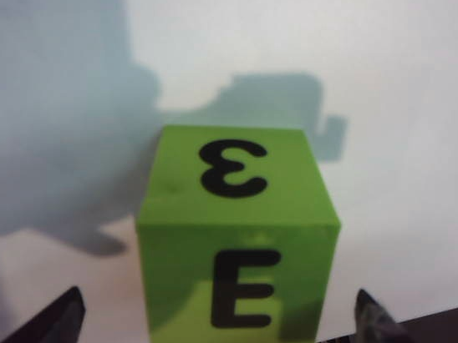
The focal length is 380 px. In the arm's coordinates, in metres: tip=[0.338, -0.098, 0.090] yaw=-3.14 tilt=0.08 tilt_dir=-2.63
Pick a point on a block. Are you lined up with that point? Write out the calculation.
Block: at (239, 225)
Where the gripper would land: (217, 287)
Error right in the image ≈ 0.005 m
Error up in the image ≈ 0.020 m
Image right, in the arm's axes = (cos(yaw), sin(yaw)) = (cos(-3.14), sin(-3.14)) = (-1.000, -0.002)
Image up, in the arm's axes = (-sin(yaw), cos(yaw)) = (0.002, -1.000)
Move = error right × image right + error up × image up = 0.005 × (-1.000, -0.002) + 0.020 × (0.002, -1.000) = (-0.005, -0.020) m
Goal = tip + move = (0.338, -0.098) + (-0.005, -0.020) = (0.333, -0.118) m
Length of the move = √((-0.005)² + (-0.020)²) = 0.021 m
Lined up (within 0.02 m)? 0.021 ≥ 0.02, so no
